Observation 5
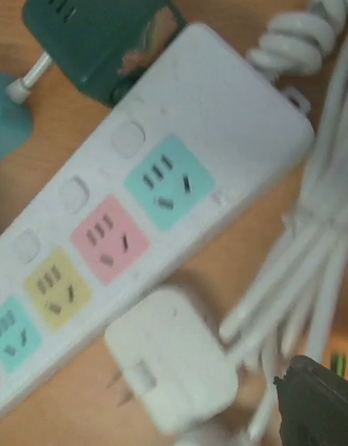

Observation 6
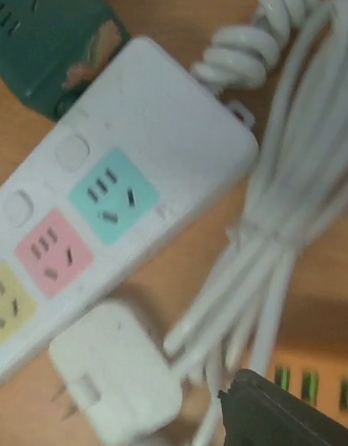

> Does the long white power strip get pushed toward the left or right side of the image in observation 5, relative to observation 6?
right
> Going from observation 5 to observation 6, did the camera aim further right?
yes
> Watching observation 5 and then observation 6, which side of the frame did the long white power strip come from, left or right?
right
